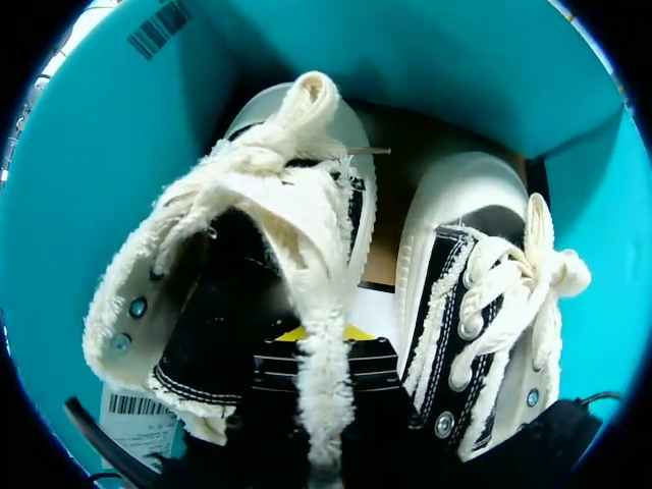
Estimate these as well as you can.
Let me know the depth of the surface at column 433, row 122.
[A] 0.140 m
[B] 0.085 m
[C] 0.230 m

A

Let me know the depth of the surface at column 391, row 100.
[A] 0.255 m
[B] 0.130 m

B

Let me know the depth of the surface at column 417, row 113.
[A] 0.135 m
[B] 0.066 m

A

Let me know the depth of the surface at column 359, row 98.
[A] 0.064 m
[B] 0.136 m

B

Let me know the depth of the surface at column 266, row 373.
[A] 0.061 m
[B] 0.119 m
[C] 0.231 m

A

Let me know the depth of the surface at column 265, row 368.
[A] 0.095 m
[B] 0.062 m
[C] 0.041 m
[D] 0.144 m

B

